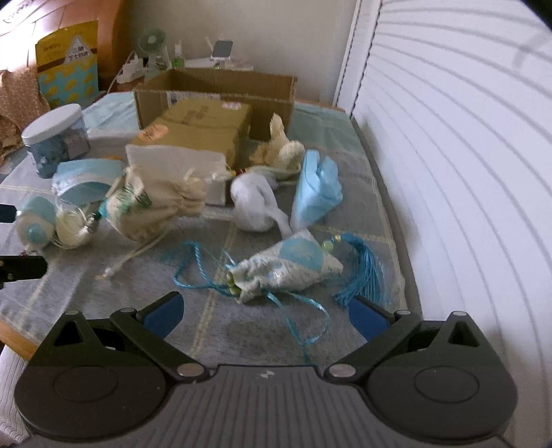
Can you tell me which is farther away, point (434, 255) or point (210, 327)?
Point (434, 255).
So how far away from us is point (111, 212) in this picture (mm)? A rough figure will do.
About 163 mm.
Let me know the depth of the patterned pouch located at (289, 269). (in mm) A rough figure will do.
About 161 mm.
